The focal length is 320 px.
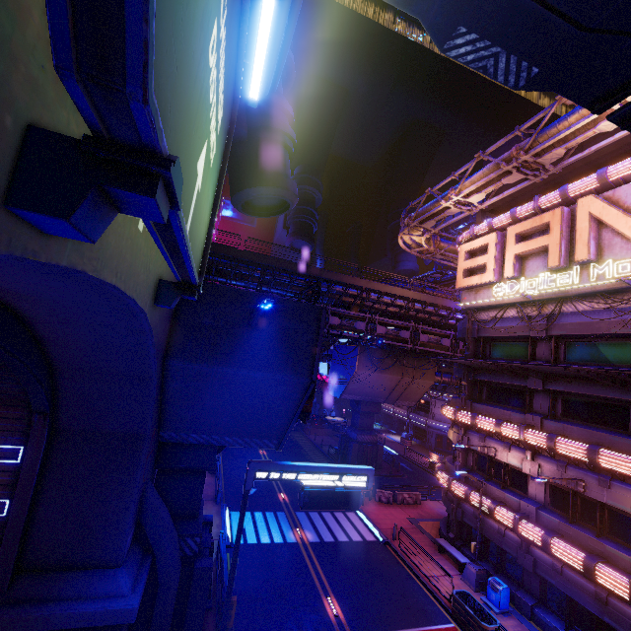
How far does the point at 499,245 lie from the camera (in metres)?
20.6

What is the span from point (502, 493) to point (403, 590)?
785 cm

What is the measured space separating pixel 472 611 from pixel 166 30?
73.0 ft

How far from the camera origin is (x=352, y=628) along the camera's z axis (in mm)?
14188

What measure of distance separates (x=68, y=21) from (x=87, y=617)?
41.9ft

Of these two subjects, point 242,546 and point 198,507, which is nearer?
point 198,507

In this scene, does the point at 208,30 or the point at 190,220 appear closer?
the point at 208,30

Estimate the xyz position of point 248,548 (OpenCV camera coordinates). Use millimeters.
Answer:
(-3948, 13834, 18719)

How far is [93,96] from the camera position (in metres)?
1.70

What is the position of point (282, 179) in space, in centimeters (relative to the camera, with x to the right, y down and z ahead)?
(-120, -492, 1145)

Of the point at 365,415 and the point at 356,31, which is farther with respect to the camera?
the point at 356,31

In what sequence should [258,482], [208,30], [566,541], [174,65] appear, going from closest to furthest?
1. [174,65]
2. [208,30]
3. [566,541]
4. [258,482]

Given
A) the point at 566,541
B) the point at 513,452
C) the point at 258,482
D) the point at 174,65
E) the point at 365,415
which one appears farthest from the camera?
the point at 365,415

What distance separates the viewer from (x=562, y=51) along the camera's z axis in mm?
3926

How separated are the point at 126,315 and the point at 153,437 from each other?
6.45 meters

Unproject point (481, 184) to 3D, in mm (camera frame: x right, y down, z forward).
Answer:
(11041, -8682, 20969)

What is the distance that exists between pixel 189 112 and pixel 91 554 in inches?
471

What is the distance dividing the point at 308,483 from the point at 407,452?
1538 inches

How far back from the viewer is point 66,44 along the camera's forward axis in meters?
1.46

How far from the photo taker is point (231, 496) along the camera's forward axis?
81.6 feet

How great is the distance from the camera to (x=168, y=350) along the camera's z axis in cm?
997

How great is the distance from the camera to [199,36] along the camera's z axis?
3193 mm

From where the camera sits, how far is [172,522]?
11.9 m
